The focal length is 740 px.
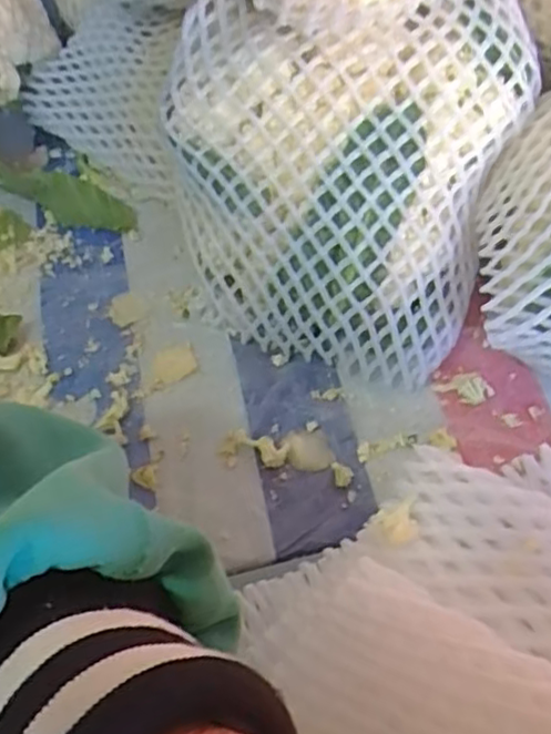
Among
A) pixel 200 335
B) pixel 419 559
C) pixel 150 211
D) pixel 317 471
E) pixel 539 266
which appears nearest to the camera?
pixel 419 559

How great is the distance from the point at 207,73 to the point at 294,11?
3.06 inches

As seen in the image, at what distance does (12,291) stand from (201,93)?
197 millimetres

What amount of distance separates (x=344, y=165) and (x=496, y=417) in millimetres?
166

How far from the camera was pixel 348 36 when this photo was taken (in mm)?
383

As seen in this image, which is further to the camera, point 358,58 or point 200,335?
point 200,335

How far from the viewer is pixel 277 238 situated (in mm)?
416

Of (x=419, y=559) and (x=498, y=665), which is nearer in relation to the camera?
(x=498, y=665)

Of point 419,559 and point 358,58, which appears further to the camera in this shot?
point 358,58

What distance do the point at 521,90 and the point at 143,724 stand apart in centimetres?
36.6

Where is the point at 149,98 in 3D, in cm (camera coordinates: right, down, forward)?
(-8.5, -18.0, 50.8)

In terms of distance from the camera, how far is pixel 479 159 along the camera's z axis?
0.40 metres

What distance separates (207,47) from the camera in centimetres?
41.2

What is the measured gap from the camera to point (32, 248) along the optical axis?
20.64 inches

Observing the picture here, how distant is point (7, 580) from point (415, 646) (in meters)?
0.15

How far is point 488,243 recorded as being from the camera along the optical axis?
15.90 inches

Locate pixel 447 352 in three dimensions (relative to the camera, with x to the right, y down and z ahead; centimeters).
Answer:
(10.3, -0.9, 43.9)

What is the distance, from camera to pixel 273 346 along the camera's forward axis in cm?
46.0

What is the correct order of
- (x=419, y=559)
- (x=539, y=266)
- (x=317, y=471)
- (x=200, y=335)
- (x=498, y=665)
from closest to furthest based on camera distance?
(x=498, y=665)
(x=419, y=559)
(x=539, y=266)
(x=317, y=471)
(x=200, y=335)

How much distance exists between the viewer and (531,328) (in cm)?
37.9

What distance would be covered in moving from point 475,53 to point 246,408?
0.748 ft

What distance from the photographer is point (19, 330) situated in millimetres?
479

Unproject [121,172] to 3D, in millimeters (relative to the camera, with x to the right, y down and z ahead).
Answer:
(-111, -140, 544)
